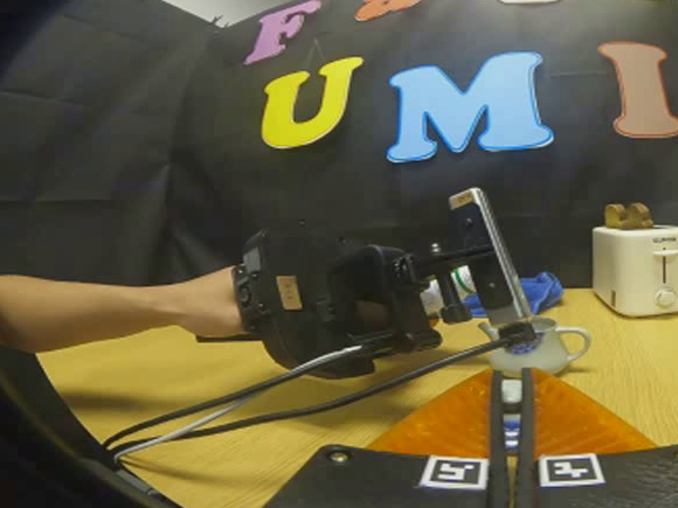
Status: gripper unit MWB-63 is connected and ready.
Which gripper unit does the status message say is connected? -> The connected gripper unit is MWB-63.
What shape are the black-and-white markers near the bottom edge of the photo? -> Roughly square
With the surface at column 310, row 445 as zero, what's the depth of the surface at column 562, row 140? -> Approximately 32.1 centimeters
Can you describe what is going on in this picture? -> An arm reaches in from the left, with a bulky black device with cables at the hand, over a light wooden table. A pale pot with a handle, a blue cloth and a white toaster holding bread are on the table. Large colorful letters hang on a black backdrop behind it, and orange gripper fingers show at the bottom.
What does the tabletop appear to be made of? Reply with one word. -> Wood
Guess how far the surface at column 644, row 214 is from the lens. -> Approximately 40.0 centimeters
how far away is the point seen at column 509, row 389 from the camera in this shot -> Approximately 10.9 centimeters
